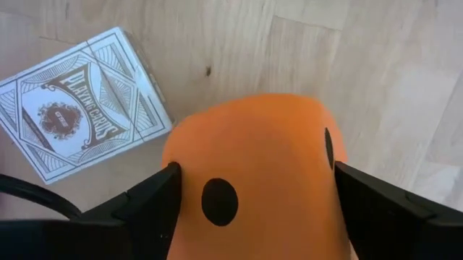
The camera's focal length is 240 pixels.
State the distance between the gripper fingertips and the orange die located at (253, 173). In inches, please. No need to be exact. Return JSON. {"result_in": 1}
